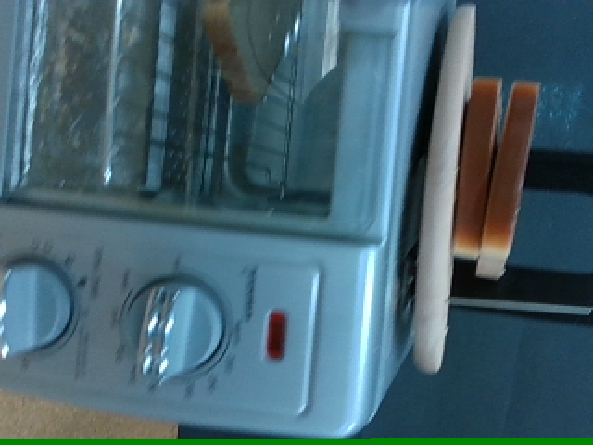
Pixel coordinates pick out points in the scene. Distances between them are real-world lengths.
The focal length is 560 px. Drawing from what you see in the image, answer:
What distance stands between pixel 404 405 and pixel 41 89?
42.2cm

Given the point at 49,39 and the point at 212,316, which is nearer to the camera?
the point at 212,316

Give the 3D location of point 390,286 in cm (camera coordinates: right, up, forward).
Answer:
(3.5, -2.7, 23.3)

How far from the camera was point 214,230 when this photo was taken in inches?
8.59

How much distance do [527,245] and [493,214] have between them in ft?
0.96

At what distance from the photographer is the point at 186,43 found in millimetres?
289

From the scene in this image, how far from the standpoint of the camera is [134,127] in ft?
0.87

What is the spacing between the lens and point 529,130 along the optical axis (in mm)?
248

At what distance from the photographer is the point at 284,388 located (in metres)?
0.21

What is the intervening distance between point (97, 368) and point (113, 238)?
0.167 ft

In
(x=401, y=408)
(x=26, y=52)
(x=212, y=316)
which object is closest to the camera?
(x=212, y=316)

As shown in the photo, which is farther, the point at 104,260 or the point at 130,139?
the point at 130,139

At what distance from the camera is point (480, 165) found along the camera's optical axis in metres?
0.25

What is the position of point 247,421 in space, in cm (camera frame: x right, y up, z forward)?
(-2.2, -7.7, 21.7)

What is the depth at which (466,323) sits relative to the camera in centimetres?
51.6

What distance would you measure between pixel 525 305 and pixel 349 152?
0.422 feet

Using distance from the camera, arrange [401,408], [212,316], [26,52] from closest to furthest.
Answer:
1. [212,316]
2. [26,52]
3. [401,408]

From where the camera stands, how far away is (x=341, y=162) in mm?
222

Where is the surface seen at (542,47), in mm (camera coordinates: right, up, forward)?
(201, 146, 484)

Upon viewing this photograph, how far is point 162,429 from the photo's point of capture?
0.57m

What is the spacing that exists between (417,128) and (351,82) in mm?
47

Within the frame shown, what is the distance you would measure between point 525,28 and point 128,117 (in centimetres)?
37.0
